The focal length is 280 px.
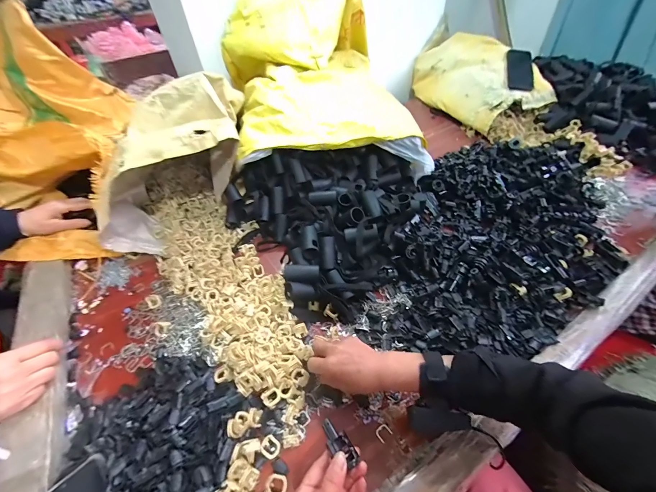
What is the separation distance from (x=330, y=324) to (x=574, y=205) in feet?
1.93

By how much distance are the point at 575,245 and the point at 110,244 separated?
91.6 cm

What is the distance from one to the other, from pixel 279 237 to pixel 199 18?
71.8cm

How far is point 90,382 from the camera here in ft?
1.48

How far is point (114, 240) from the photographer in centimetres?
55.6

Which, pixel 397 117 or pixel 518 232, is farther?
pixel 397 117

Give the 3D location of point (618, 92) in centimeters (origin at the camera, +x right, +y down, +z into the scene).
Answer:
(82.2, -43.5, 79.8)

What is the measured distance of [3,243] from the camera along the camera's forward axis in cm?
58.9

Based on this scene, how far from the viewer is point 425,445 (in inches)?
14.87

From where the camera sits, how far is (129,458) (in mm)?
345

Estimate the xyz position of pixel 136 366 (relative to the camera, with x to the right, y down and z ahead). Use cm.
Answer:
(-31.5, 19.8, 46.5)

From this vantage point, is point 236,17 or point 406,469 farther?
point 236,17

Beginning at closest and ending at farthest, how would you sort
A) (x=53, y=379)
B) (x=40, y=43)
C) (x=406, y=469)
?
(x=406, y=469) < (x=53, y=379) < (x=40, y=43)

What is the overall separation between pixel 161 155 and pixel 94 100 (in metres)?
0.57

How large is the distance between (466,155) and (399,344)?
0.61m

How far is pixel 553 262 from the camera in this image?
512 mm

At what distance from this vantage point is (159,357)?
464mm

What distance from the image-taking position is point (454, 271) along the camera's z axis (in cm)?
50.3

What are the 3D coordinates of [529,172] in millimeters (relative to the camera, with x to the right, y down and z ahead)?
(471, -172, 661)

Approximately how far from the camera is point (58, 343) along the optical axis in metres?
0.43

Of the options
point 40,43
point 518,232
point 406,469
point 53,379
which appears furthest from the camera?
point 40,43

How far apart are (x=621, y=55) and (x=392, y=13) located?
0.99 m

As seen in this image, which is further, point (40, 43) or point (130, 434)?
point (40, 43)
